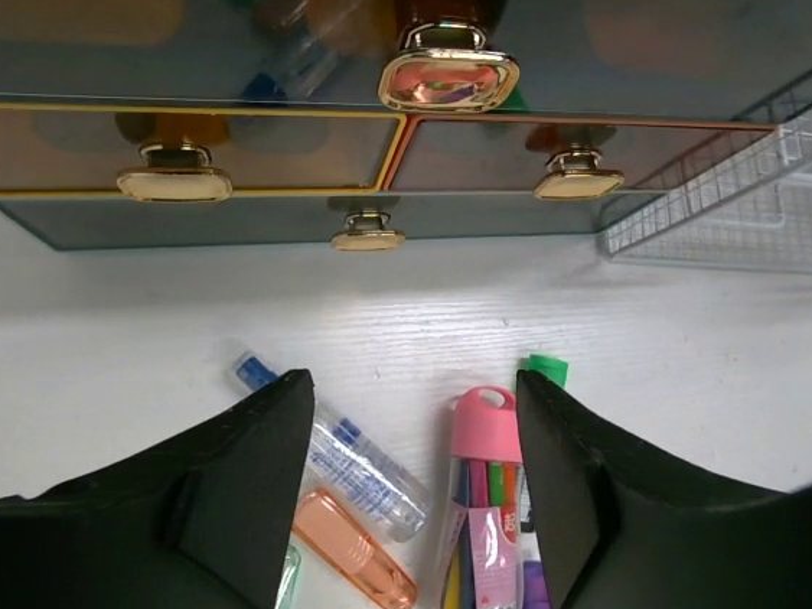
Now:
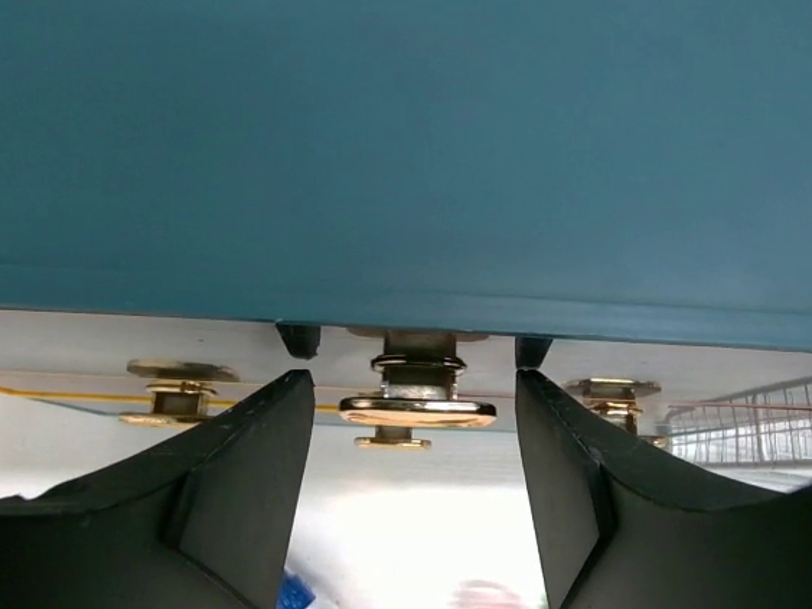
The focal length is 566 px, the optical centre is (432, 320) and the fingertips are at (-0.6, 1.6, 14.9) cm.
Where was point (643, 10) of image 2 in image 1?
out of view
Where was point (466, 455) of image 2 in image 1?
[431, 262]
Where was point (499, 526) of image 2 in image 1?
[468, 321]
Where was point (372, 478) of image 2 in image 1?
[346, 290]
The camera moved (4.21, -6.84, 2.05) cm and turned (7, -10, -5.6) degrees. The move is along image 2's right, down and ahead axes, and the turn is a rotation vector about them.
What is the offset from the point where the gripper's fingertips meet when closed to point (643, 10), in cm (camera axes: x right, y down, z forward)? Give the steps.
Match in image 1: out of view, so can't triangulate
Depth by eye ≈ 13.9 cm
Right of the camera = (x - centre x) × depth / focal length = (643 - 432) × 13.9 / 566 = 5.2 cm
Down from the camera = (y - centre y) × depth / focal length = (10 - 320) × 13.9 / 566 = -7.6 cm
From the fingertips = (right, down, depth) - fingertips = (5.2, -7.6, 13.9) - (-0.6, 1.6, 14.9) = (5.8, -9.2, -1.0) cm
Between the fingers? no
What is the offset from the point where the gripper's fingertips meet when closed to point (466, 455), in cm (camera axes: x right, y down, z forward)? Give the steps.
Match in image 1: (431, 262)
Lens distortion: small
With the camera's turn undone = (431, 262) rotated by (-7, 10, 5.6) degrees = (533, 336)
Shift in y = 336 - 455 = -119 px
Pixels from centre = 336 - 320 = 16 px
Depth = (focal length × move down - pixels from centre × move ahead) / shift = (566 × (-6.84) - 16 × 2.05) / (-119) = (-3871.44 - 32.8) / (-119) = -3904.24 / (-119) = 32.8 cm
Right of the camera = (x - centre x) × depth / focal length = (466 - 432) × 32.8 / 566 = 2.0 cm
Down from the camera = (y - centre y) × depth / focal length = (455 - 320) × 32.8 / 566 = 7.8 cm
From the fingertips = (right, down, depth) - fingertips = (2.0, 7.8, 32.8) - (-0.6, 1.6, 14.9) = (2.6, 6.2, 17.9) cm
Between the fingers? no
